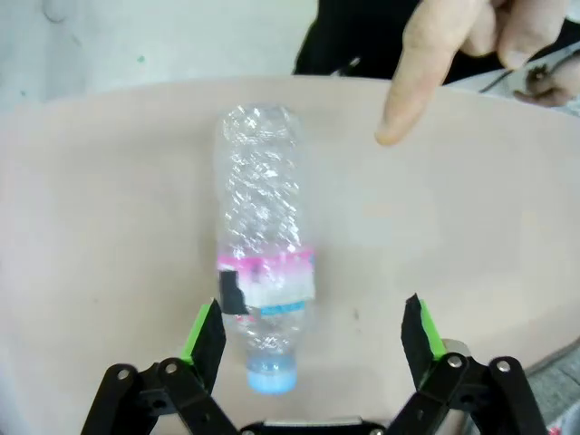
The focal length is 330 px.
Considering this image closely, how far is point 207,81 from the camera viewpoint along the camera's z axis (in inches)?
7.85

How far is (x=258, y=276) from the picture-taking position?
167 mm

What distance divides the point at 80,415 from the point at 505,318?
1.297ft

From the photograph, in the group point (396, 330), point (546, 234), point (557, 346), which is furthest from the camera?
point (557, 346)

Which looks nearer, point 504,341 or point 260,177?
point 260,177

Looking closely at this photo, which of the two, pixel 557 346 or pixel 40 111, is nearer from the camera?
pixel 40 111

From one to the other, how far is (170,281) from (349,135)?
15.7 centimetres

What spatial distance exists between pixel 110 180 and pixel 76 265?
2.59 inches

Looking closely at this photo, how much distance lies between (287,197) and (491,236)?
18.9 cm

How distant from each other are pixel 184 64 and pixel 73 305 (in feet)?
3.419

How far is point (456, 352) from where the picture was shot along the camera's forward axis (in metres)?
0.099

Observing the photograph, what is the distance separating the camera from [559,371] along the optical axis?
10.19 inches

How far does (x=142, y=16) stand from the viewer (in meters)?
0.960

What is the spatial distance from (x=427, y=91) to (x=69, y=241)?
0.235 meters

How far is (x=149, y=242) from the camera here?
8.05 inches

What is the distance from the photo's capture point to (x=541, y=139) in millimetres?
251

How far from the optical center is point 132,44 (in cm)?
96.7

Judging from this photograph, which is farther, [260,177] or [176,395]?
[260,177]

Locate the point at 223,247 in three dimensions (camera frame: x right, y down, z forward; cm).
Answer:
(-3.8, 1.4, 17.4)

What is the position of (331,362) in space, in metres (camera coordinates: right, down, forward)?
(0.028, 0.105, 0.232)

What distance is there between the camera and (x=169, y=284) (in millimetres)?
209

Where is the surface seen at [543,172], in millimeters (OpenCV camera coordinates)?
(244, -49, 254)

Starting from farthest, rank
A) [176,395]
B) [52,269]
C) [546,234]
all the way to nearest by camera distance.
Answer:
[546,234]
[52,269]
[176,395]
